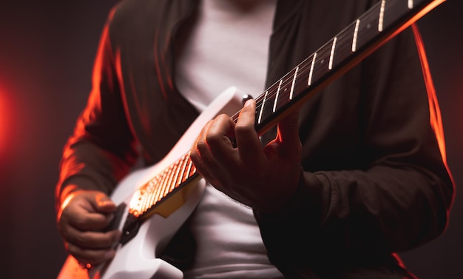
Length of the fret wire seen at column 276, row 95 (longest side)?
(1) 0.101 metres
(2) 0.049 metres
(2) 0.049 metres
